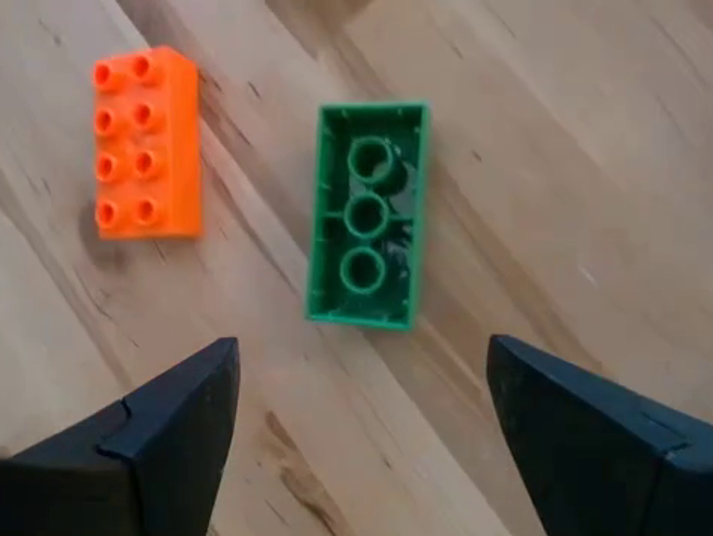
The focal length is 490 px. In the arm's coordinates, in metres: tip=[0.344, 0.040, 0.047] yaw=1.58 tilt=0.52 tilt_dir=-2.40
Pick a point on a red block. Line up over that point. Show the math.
Red block: at (145, 143)
Spot straight below the gripper: (415, 330)
Error right in the image ≈ -0.087 m
Error up in the image ≈ 0.064 m
Image right, in the arm's axes = (cos(yaw), sin(yaw)) = (cos(1.58), sin(1.58)) = (-0.009, 1.000)
Image up, in the arm's axes = (-sin(yaw), cos(yaw)) = (-1.000, -0.009)
Move = error right · image right + error up · image up = -0.087 · (-0.009, 1.000) + 0.064 · (-1.000, -0.009) = (-0.063, -0.088) m
New position = tip + move = (0.344, 0.040) + (-0.063, -0.088) = (0.281, -0.048) m
Distance to move = √((-0.063)² + (-0.088)²) = 0.108 m
Lined up already (within 0.02 m)? 0.108 ≥ 0.02, so no
